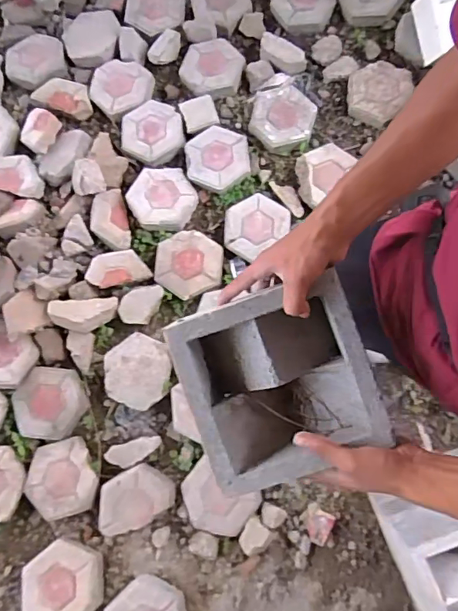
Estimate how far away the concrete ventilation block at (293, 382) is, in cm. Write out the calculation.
Edges: (247, 295), (312, 475)
Real span ≈ 21.1 cm
Span in the image = √((312 - 247)² + (475 - 295)²) = 191 px
Focal length ≈ 490 px
Distance from the camera = focal length × real span / span in the image = 490 × 21.1 / 191 = 54.1 cm
